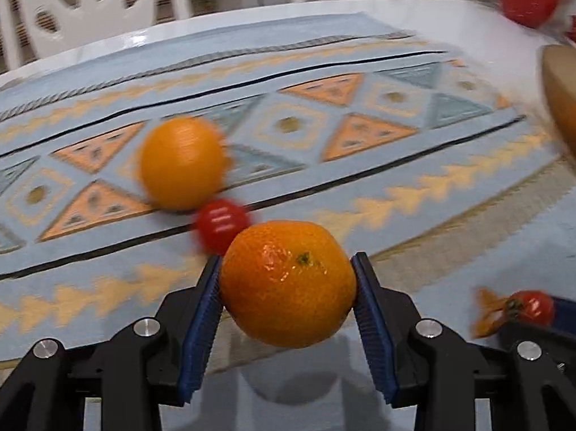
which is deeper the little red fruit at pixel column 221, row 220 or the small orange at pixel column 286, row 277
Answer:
little red fruit
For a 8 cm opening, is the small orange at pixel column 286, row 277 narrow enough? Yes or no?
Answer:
Yes.
